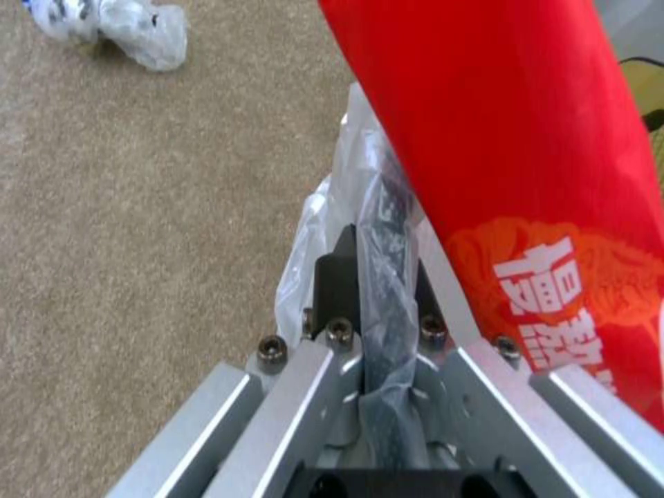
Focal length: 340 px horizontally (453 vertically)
Does pixel 146,271 fall at a range of less than 6 inches from the camera? Answer yes or no. Answer: No
Is the separation between pixel 298,59 and the camera under 10 inches? Answer yes or no. Answer: No
How far apart are pixel 298,59 and pixel 110,422 in real space, point to point? Answer: ~14.6 inches
Let me know the depth of pixel 161,52. Answer: ~14.9 inches
Find the depth of pixel 102,23. Answer: ~13.7 inches
Report the depth value at pixel 110,422. Answer: ~11.7 inches
Where along the depth axis is pixel 140,407, counting from the camera? Answer: ~12.0 inches
